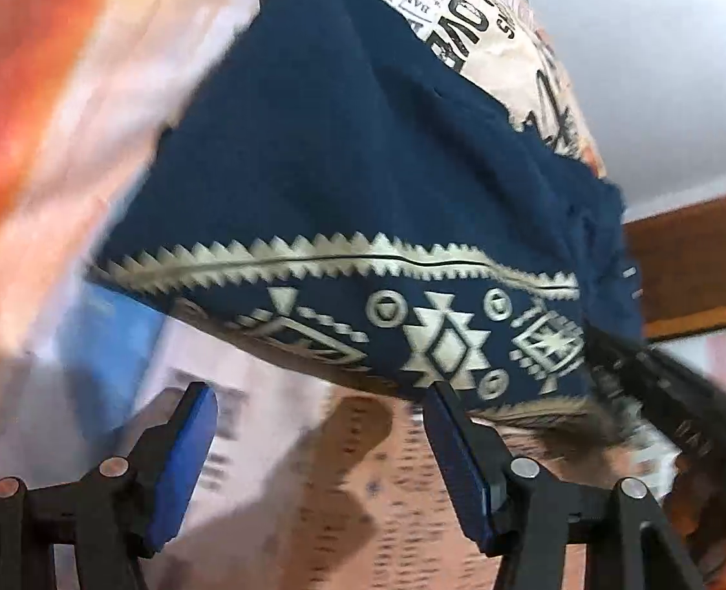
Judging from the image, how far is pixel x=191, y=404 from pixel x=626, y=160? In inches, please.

90.4 inches

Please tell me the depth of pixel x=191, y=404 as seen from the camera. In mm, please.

93 millimeters

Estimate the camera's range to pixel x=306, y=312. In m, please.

0.125 meters

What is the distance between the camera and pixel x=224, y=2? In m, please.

0.176 meters

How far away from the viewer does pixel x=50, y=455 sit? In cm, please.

10.0 centimeters

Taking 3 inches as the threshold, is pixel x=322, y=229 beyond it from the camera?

yes

